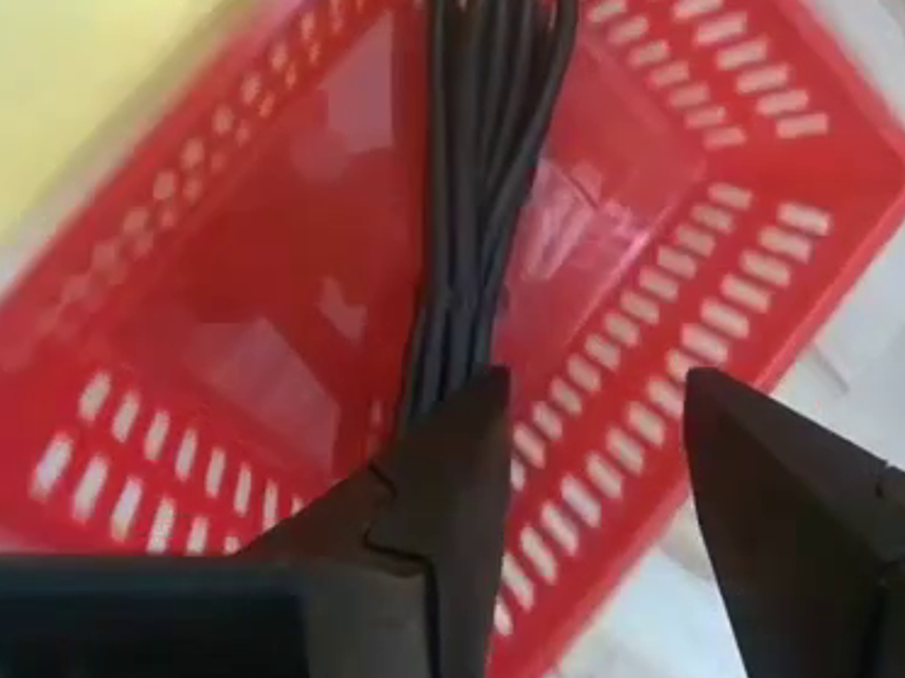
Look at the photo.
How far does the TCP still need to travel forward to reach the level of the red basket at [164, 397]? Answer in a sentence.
That'd be 4.9 cm.
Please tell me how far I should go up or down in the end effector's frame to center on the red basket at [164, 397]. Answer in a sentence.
The gripper should go 3.0 cm down.
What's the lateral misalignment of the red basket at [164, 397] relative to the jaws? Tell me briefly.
Approximately 8.7 cm to the left.
